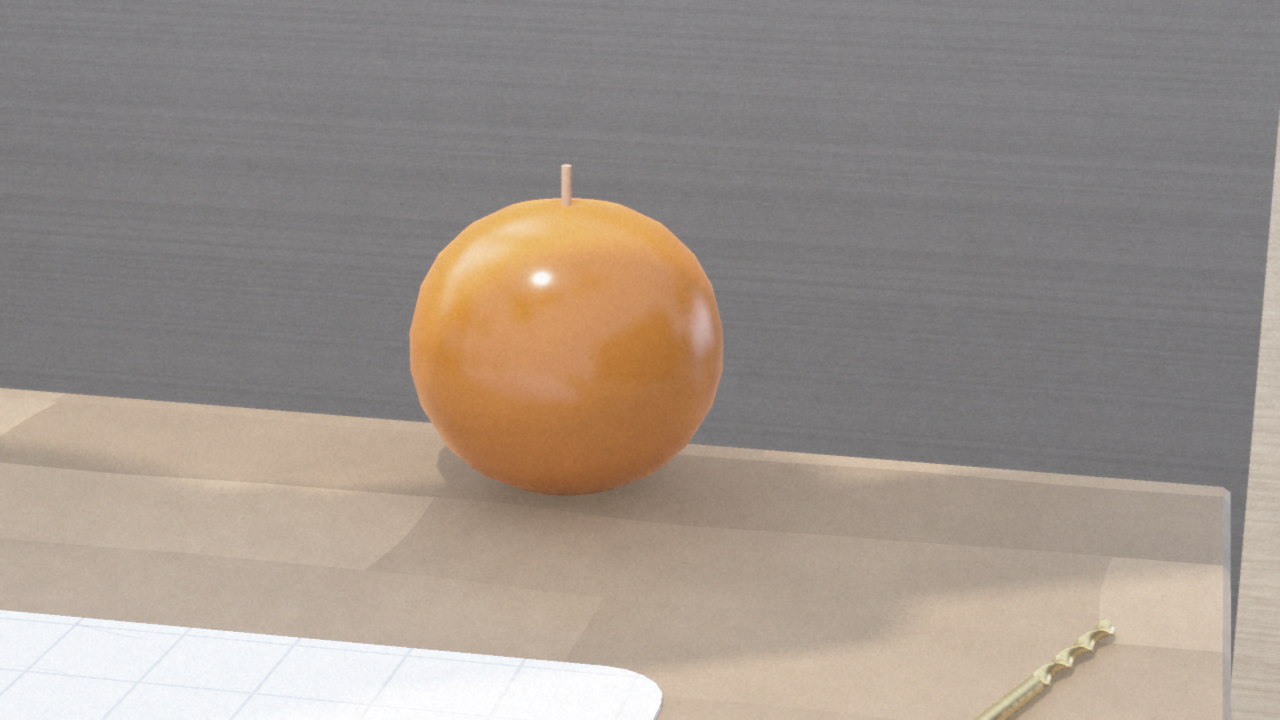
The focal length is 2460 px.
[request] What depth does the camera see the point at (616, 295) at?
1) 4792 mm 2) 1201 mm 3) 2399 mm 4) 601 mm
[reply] 4
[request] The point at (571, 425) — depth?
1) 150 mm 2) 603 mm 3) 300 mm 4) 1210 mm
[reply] 2
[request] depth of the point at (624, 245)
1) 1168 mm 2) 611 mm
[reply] 2
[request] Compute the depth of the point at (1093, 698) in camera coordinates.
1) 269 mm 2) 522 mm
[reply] 2
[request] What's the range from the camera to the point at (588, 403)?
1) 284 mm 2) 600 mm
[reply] 2
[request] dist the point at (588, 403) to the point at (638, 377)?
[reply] 14 mm.
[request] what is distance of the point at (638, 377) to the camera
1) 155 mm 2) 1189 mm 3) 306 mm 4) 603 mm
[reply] 4
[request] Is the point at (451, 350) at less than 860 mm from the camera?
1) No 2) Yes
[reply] 2
